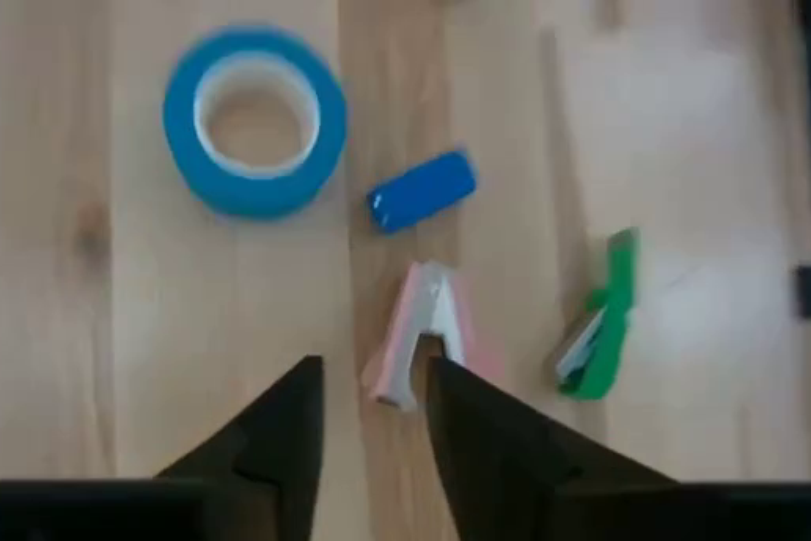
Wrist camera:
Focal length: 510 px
which direction does the green stapler at (599, 321) need to be dragged to reach the pink staple remover, right or left? Format: JSON
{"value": "left"}
Would a person carrying the green stapler at (599, 321) over to the small blue stapler at (423, 189) have to move it toward the right or the left side of the photo? Format: JSON
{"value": "left"}
In the image, should the small blue stapler at (423, 189) move up or down to reach the green stapler at (599, 321)? Format: JSON
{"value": "down"}
Ignoring horizontal offset, is the pink staple remover down or up from the small blue stapler at (423, 189) in the frame? Format: JSON
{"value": "down"}
Does the small blue stapler at (423, 189) span more than 4 centimeters in width? Format: JSON
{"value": false}
